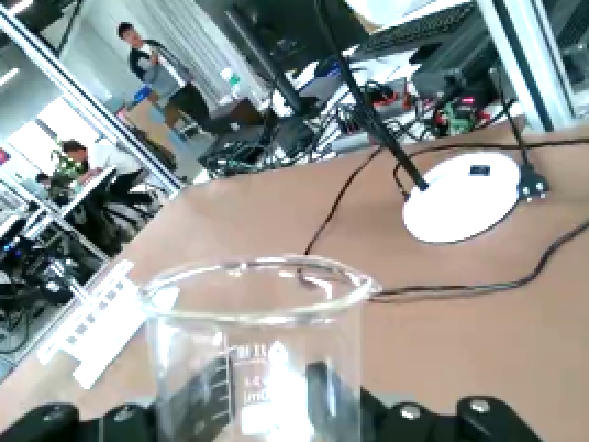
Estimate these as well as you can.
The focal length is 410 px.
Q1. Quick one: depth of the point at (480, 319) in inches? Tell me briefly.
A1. It's 14.1 inches away.

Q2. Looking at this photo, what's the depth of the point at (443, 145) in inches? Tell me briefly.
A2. 23.1 inches, roughly.

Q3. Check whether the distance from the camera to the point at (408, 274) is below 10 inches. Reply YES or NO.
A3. NO

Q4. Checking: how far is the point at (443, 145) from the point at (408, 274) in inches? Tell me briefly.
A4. The distance is about 9.2 inches.

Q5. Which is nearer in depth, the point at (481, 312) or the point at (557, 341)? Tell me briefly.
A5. The point at (557, 341) is nearer the lens.

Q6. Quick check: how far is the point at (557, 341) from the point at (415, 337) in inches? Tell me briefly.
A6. About 4.7 inches.

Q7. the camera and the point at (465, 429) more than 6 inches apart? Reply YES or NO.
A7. NO

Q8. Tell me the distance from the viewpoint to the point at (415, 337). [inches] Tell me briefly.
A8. It's 15.3 inches away.

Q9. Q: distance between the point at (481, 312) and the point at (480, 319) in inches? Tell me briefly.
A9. Roughly 0.3 inches.

